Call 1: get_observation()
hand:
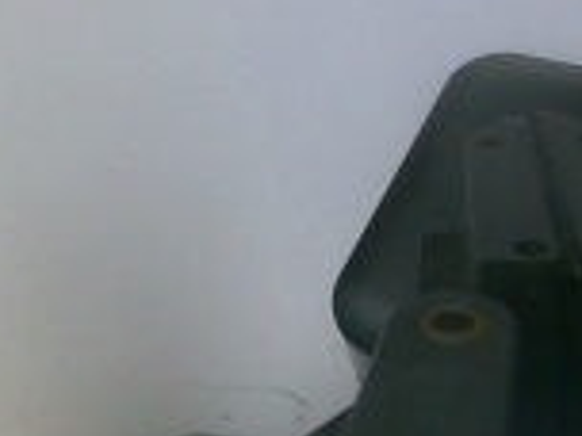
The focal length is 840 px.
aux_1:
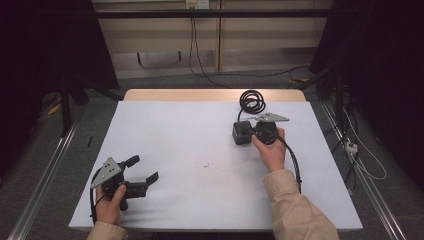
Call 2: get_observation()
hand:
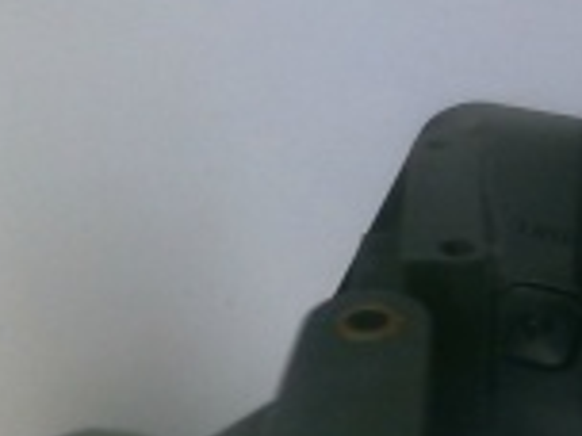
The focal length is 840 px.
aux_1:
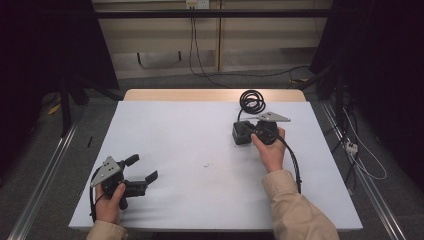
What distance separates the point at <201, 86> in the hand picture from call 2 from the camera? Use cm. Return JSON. {"estimate_cm": 25.1}
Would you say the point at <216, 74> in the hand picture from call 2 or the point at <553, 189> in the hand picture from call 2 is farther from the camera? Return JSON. {"estimate": "point at <216, 74> in the hand picture from call 2"}
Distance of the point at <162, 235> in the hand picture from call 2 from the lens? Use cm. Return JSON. {"estimate_cm": 21.7}
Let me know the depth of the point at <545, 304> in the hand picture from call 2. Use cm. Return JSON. {"estimate_cm": 8.4}
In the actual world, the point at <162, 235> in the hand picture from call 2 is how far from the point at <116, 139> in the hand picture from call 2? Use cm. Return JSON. {"estimate_cm": 4.2}
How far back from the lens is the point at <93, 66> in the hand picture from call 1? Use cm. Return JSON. {"estimate_cm": 25.1}
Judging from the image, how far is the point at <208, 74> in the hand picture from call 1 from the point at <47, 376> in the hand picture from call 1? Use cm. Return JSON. {"estimate_cm": 9.1}
